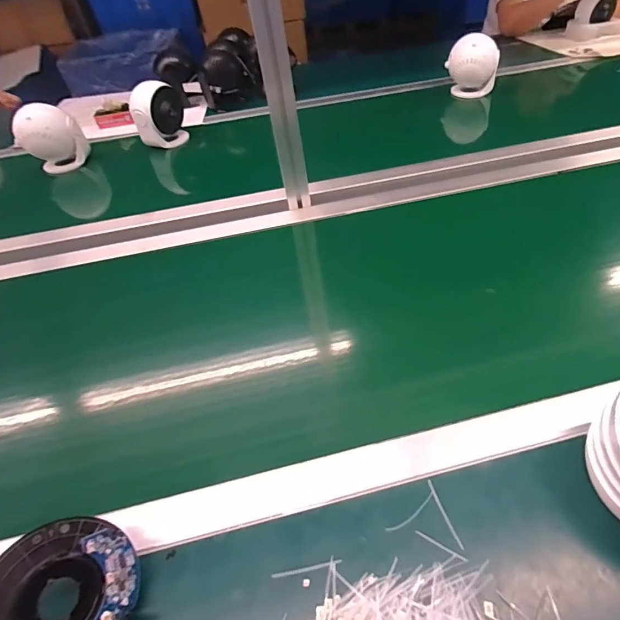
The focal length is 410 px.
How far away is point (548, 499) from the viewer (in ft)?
1.144

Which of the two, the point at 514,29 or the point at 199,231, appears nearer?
the point at 199,231

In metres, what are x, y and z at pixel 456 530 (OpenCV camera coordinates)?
(0.125, 0.182, 0.345)

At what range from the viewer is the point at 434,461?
0.383m

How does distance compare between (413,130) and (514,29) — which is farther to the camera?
(514,29)

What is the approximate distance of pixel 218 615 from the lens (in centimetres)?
33.9

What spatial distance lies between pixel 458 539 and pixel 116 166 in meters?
1.140

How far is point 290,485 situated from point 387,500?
0.294 feet

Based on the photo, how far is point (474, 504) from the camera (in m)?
0.357

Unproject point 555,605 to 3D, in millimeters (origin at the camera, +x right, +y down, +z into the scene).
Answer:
(182, 216, 302)

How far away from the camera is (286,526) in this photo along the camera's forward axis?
0.366 m

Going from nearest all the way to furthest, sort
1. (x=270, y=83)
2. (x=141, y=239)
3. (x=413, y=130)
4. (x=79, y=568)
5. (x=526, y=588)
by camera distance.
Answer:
1. (x=526, y=588)
2. (x=79, y=568)
3. (x=270, y=83)
4. (x=141, y=239)
5. (x=413, y=130)

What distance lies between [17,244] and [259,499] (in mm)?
626

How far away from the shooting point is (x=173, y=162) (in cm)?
102.4

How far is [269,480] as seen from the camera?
1.307 feet

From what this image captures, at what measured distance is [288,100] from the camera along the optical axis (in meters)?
0.598

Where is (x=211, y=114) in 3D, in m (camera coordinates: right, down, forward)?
(-0.272, -0.558, 1.135)

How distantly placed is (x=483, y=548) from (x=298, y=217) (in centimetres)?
56.0

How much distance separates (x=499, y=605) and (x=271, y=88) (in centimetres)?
64.1

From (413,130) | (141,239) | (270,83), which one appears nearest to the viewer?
(270,83)

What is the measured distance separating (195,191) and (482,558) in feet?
3.394

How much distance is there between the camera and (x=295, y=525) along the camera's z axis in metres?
0.366

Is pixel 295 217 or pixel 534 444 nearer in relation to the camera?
pixel 534 444
